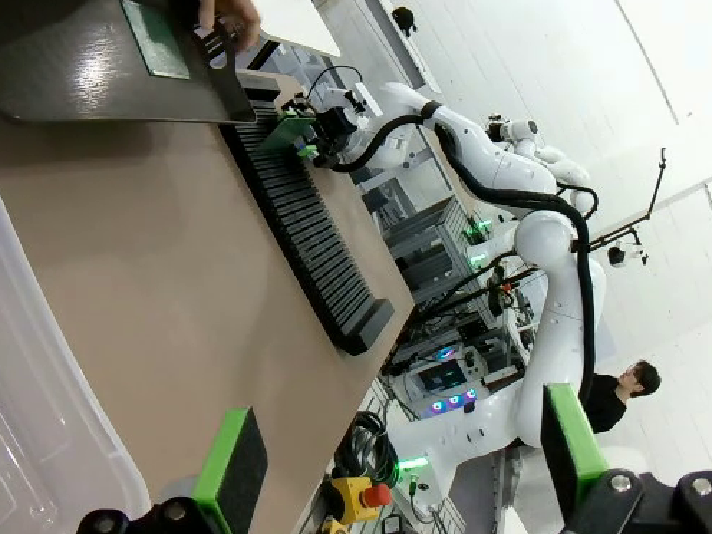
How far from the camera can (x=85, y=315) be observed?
1.383 ft

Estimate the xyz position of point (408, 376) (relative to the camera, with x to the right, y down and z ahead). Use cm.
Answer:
(30.6, 65.1, 302.0)

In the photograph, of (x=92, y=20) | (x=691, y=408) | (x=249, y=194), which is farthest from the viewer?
(x=691, y=408)

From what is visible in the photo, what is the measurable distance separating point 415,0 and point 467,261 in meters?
2.536

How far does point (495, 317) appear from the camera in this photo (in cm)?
264.5

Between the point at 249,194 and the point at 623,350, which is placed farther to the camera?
the point at 623,350

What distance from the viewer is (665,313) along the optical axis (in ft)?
13.627

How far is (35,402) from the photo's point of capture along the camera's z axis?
11.71 inches

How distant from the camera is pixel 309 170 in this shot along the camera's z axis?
0.972 m

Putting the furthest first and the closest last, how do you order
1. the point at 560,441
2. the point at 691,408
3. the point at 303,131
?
the point at 691,408, the point at 303,131, the point at 560,441

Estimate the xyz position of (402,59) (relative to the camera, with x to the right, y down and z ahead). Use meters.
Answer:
(0.297, -1.372, 3.241)

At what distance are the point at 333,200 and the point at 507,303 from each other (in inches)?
73.39

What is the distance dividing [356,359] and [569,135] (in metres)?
3.772

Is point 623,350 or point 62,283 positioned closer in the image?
point 62,283

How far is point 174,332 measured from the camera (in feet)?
1.684

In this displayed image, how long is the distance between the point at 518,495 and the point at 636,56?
3701 mm

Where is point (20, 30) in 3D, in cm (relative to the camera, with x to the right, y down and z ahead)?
(-32.2, -22.1, 38.5)

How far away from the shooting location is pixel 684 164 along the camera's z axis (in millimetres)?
3683

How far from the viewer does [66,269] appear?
0.420 m

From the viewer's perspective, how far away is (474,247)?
2.737m

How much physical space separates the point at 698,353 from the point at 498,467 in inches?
77.11

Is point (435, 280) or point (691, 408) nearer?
point (435, 280)

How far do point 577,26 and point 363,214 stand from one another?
3529mm
